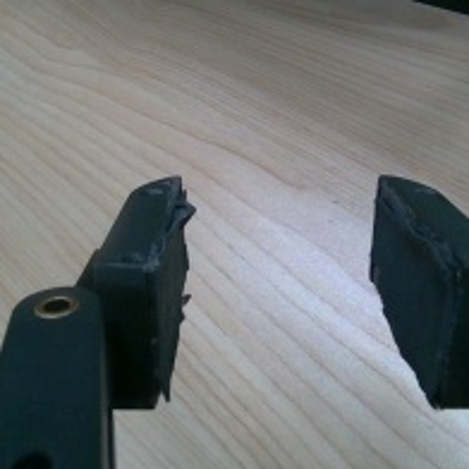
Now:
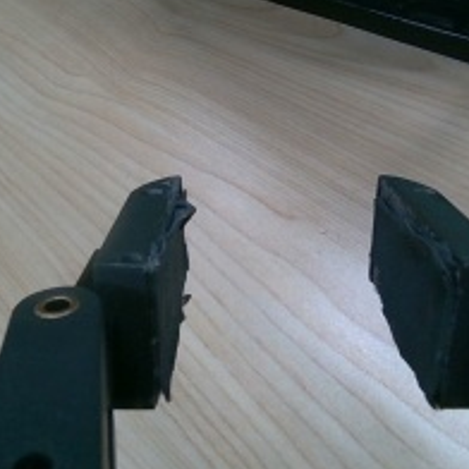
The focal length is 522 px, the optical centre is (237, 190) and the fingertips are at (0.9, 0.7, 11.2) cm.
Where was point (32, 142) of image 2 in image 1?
[25, 118]
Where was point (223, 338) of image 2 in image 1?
[234, 315]
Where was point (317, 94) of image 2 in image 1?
[323, 58]
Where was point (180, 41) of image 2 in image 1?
[177, 9]
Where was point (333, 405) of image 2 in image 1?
[353, 381]
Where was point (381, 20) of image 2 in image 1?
out of view
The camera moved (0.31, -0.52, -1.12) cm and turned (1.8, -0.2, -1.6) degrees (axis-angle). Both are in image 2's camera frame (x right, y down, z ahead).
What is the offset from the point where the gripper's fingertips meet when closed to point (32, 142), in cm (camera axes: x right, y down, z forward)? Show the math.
Same point in image 1: (25, 118)
Lens distortion: small
Without the rotation = (25, 118) rotated by (-1.8, 0.2, 1.6) degrees = (30, 129)
Shift in y = 129 - 142 = -13 px
Pixels from centre = 129 - 190 = -61 px
Depth = (focal length * move down - pixels from centre * move ahead) / shift = (522 * (-0.52) - (-61) * (-1.12)) / (-13) = (-271.44 - 68.32) / (-13) = -339.76 / (-13) = 26.1 cm
Right of the camera = (x - centre x) * depth / focal length = (32 - 237) * 26.1 / 522 = -10.2 cm
Down from the camera = (y - centre y) * depth / focal length = (142 - 190) * 26.1 / 522 = -2.4 cm
Offset = (right, down, depth) - fingertips = (-10.2, -2.4, 26.1) - (0.9, 0.7, 11.2) = (-11.1, -3.1, 14.9) cm
Between the fingers? no
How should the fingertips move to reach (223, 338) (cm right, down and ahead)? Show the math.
Same point in image 1: (234, 315)
Lens distortion: small
Without the rotation = (234, 315) rotated by (-1.8, 0.2, 1.6) degrees = (232, 332)
Shift in x = 232 - 223 = 9 px, too small to triangulate
Depth by eye: about 18.6 cm
Right of the camera = (x - centre x) * depth / focal length = (223 - 237) * 18.6 / 522 = -0.5 cm
Down from the camera = (y - centre y) * depth / focal length = (338 - 190) * 18.6 / 522 = 5.3 cm
Offset = (right, down, depth) - fingertips = (-0.5, 5.3, 18.6) - (0.9, 0.7, 11.2) = (-1.4, 4.6, 7.4) cm
Between the fingers? no
